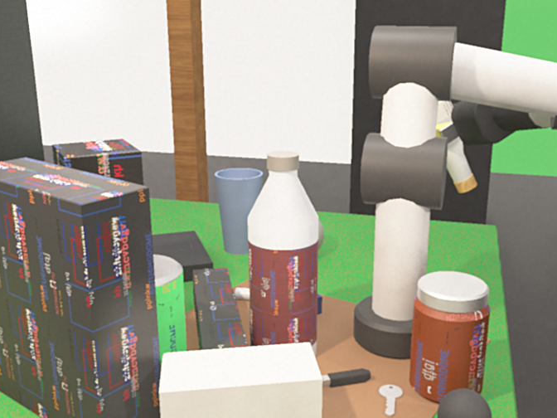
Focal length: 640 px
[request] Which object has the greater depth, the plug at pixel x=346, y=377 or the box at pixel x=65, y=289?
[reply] the plug
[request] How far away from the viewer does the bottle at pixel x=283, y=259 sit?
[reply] roughly 59.2 centimetres
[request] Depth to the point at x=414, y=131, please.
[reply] roughly 59.4 centimetres
